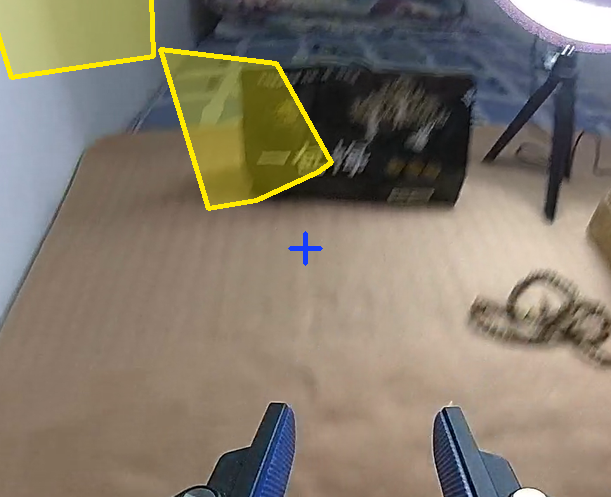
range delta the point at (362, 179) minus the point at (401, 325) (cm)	11
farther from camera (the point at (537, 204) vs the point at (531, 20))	point at (537, 204)
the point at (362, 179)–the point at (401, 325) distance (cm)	18
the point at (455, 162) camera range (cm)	43
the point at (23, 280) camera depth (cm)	41
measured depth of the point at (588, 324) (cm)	33
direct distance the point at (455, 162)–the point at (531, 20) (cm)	19
